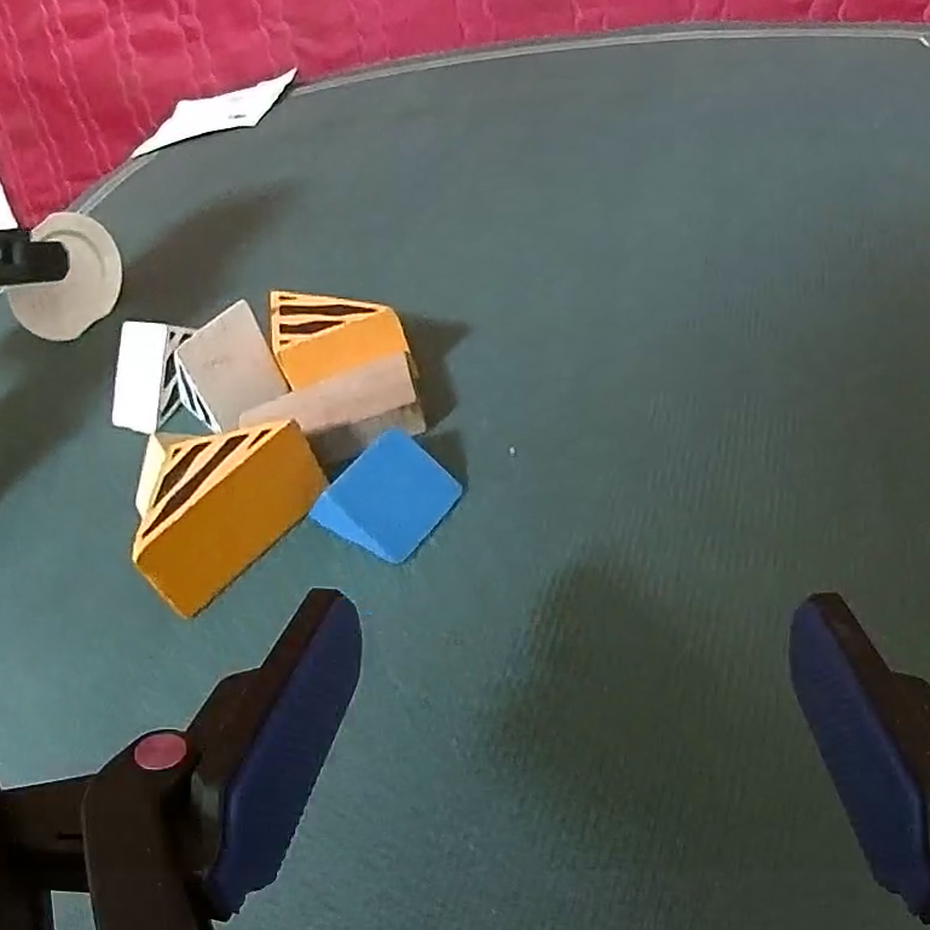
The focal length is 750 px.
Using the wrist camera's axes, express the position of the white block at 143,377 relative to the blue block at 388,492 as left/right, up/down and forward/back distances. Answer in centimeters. left: 11.5 cm; up: 3.3 cm; forward: 6.0 cm
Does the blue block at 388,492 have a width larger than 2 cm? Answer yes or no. yes
